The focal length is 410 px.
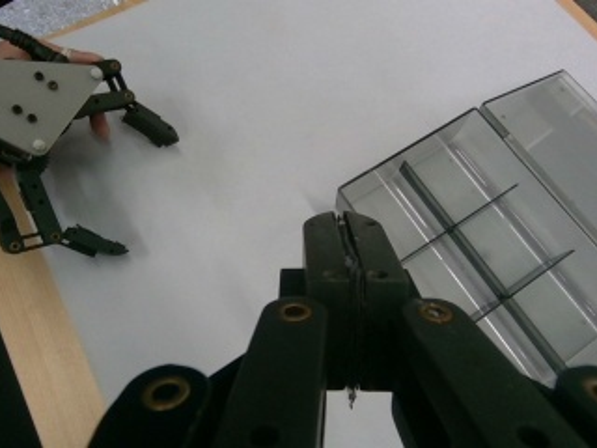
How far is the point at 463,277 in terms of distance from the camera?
0.974 feet

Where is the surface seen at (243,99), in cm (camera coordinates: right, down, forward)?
(-4.7, -10.6, 34.6)

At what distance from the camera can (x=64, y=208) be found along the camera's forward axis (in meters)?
0.318

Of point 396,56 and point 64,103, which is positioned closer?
point 64,103

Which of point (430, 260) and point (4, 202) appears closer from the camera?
point (4, 202)

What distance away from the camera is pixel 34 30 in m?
1.196

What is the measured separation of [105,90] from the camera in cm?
34.7

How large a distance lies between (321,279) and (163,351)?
239 mm

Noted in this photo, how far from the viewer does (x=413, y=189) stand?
12.43 inches

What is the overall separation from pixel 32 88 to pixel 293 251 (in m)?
0.187

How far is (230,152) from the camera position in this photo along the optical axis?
1.086 feet

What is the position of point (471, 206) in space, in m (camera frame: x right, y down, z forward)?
(0.134, -0.014, 0.311)

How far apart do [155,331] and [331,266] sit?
0.238m

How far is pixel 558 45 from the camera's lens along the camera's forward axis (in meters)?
0.363

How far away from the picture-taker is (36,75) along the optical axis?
214mm

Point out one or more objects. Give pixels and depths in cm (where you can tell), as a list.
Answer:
- clear plastic compartment box [480,252]
- grey three-cornered plate [10,92]: 20.5 cm

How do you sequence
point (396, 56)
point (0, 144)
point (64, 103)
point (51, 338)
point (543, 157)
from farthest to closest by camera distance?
point (396, 56)
point (543, 157)
point (51, 338)
point (0, 144)
point (64, 103)

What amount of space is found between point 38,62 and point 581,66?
16.50 inches
